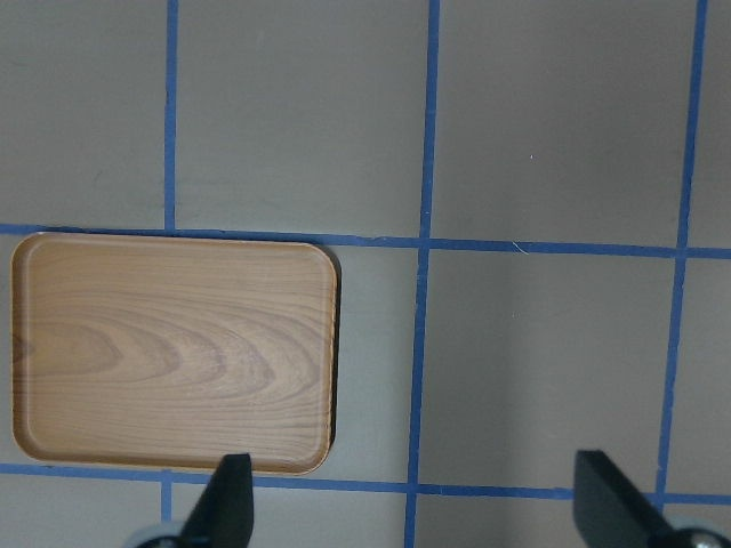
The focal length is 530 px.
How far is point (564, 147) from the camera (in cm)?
49.5
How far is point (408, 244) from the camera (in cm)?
50.4
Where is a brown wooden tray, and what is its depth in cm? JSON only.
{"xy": [171, 355], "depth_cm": 51.4}
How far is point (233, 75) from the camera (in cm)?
49.6
